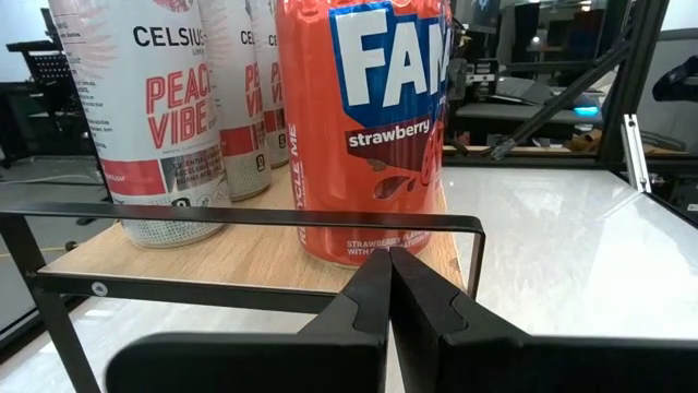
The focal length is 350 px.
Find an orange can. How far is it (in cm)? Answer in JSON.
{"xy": [364, 48], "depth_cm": 11.4}
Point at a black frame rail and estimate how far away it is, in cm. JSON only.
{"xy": [47, 284], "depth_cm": 16.0}
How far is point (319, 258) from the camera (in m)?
0.160
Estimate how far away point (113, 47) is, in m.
0.139
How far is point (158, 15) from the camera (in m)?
0.141
